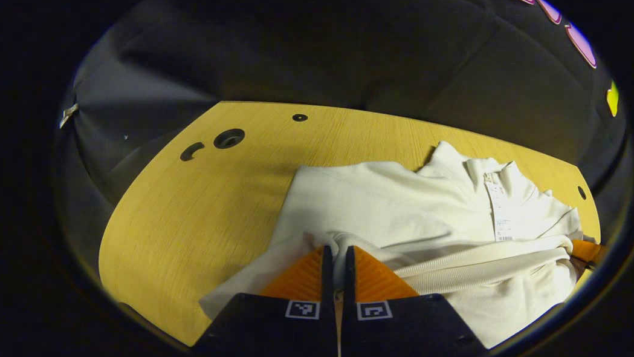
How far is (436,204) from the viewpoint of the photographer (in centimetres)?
17.9

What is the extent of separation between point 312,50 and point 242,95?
20.8cm

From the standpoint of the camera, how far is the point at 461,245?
0.465ft

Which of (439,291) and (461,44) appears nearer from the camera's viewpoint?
(439,291)

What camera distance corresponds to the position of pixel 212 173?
24.3 centimetres

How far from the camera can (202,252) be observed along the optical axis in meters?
0.16

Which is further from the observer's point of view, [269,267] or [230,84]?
[230,84]

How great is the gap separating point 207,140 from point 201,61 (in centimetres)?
19.4

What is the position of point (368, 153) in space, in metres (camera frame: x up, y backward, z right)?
(0.038, -0.253, 0.070)

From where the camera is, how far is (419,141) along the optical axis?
268 mm

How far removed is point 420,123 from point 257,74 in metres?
0.32

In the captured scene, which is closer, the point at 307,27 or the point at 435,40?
the point at 435,40

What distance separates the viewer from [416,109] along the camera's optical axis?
0.936 feet

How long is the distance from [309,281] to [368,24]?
306 mm

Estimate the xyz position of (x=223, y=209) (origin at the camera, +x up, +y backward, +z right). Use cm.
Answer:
(-4.1, -20.2, -10.8)

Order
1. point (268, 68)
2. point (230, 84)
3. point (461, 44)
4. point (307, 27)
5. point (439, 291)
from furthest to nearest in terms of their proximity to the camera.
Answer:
1. point (230, 84)
2. point (268, 68)
3. point (307, 27)
4. point (461, 44)
5. point (439, 291)

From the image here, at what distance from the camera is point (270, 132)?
0.989ft

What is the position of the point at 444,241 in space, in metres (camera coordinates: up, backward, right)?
(-0.072, -0.147, 0.119)

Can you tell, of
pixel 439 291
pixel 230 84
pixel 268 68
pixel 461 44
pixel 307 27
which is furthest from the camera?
pixel 230 84

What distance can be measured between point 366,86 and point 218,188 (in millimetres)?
279

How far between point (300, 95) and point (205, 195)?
0.843 feet

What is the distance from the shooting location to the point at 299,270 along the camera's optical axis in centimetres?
10.7

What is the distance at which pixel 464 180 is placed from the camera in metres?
0.20
